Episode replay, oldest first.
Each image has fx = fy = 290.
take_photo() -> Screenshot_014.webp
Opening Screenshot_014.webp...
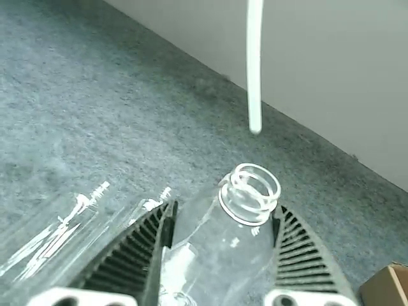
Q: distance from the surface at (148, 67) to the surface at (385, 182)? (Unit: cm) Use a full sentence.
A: The distance from the surface at (148, 67) to the surface at (385, 182) is 39 cm.
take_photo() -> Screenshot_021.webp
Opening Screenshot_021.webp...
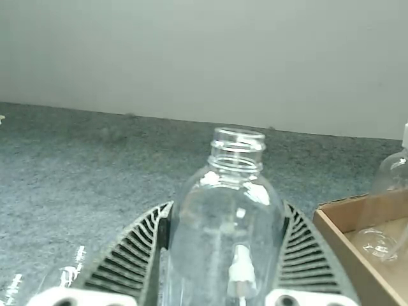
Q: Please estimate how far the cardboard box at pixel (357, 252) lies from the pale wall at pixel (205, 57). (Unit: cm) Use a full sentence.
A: A string stretched from the cardboard box at pixel (357, 252) to the pale wall at pixel (205, 57) would measure 34 cm.
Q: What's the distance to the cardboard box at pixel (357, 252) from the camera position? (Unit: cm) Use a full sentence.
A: In camera coordinates, the cardboard box at pixel (357, 252) has a depth of 21 cm.
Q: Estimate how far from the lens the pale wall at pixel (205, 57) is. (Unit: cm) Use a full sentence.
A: In camera coordinates, the pale wall at pixel (205, 57) has a depth of 44 cm.
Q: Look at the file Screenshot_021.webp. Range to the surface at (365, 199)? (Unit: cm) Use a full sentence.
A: The estimated depth of the surface at (365, 199) from the camera is 27 cm.
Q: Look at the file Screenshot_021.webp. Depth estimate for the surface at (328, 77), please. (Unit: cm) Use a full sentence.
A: The distance from the camera to the surface at (328, 77) is 41 cm.
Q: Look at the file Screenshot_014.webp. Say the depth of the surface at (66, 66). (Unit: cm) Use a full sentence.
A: From where the picture was taken, the surface at (66, 66) is about 37 cm away.
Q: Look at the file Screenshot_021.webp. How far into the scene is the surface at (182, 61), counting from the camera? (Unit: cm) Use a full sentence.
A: The z-distance from the camera to the surface at (182, 61) is 45 cm.
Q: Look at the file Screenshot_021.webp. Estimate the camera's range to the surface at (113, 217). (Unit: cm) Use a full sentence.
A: Looking through the camera, the surface at (113, 217) is about 30 cm away.
